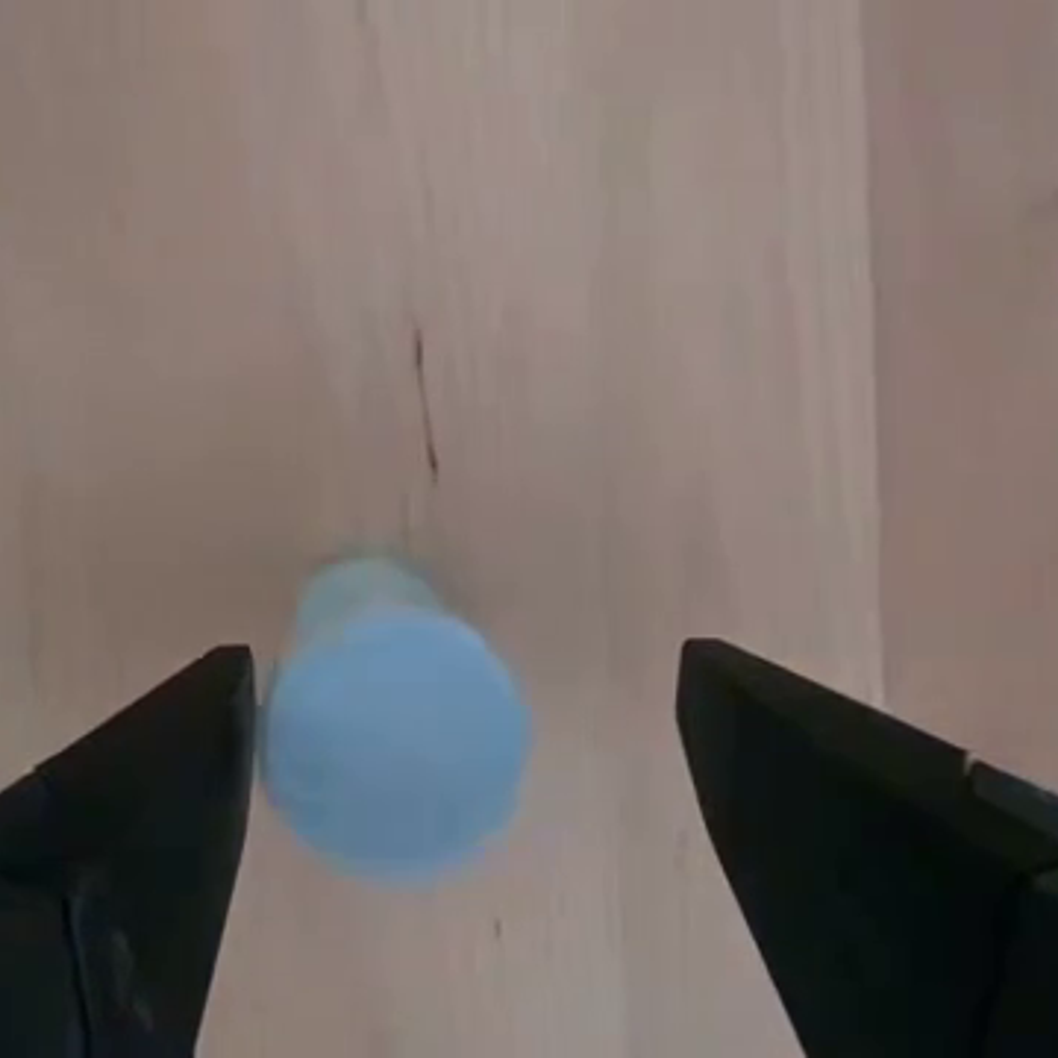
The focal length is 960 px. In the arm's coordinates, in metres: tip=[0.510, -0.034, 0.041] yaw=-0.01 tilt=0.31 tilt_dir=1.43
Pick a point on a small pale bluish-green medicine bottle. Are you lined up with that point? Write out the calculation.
Small pale bluish-green medicine bottle: pixel (392, 745)
Spot straight below the gripper: (485, 690)
Gap right in the image ≈ -0.011 m
Gap up in the image ≈ -0.002 m
Image right, in the arm's axes = (cos(yaw), sin(yaw)) = (cos(-0.01), sin(-0.01)) = (1.000, -0.010)
Image up, in the arm's axes = (-sin(yaw), cos(yaw)) = (0.010, 1.000)
Move = gap right · image right + gap up · image up = -0.011 · (1.000, -0.010) + (-0.002) · (0.010, 1.000) = (-0.011, -0.002) m
New position = tip + move = (0.510, -0.034) + (-0.011, -0.002) = (0.499, -0.036) m
Distance to move = √((-0.011)² + (-0.002)²) = 0.011 m
Lined up (within 0.02 m)? 0.011 < 0.02, so yes
